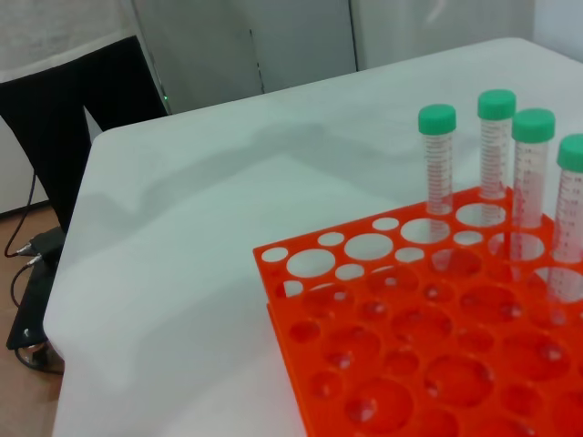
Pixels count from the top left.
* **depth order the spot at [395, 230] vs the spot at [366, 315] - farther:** the spot at [395, 230]
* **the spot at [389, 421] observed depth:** 25.5 centimeters
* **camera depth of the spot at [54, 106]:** 127.5 centimeters
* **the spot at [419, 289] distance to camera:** 31.0 centimeters
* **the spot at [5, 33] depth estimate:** 115.4 centimeters
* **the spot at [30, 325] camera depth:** 168.6 centimeters
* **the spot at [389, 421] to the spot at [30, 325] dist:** 167.9 centimeters
